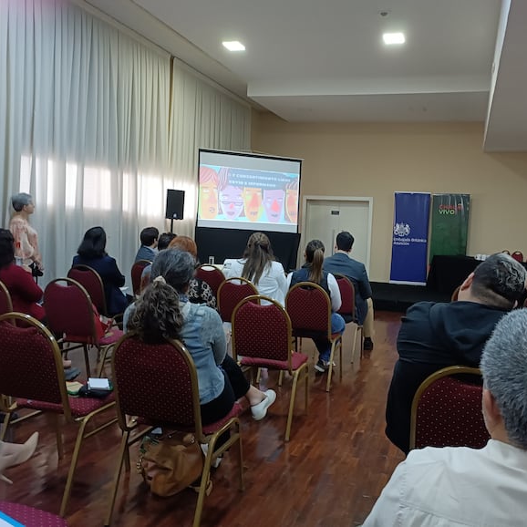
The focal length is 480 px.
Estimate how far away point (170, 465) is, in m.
2.170
